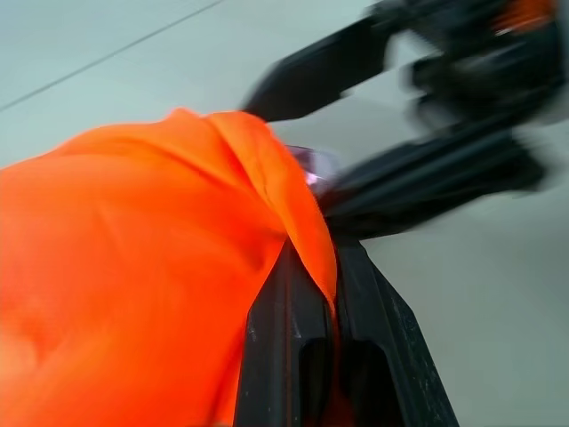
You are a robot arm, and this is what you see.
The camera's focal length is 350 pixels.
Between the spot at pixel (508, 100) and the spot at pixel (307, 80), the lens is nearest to the spot at pixel (508, 100).
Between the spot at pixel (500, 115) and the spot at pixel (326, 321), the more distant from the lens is the spot at pixel (500, 115).
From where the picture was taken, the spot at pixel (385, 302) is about seven centimetres away.
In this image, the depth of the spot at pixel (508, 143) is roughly nine centimetres.
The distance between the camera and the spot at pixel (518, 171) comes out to nine centimetres.
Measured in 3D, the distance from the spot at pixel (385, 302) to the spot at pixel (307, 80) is eleven centimetres.
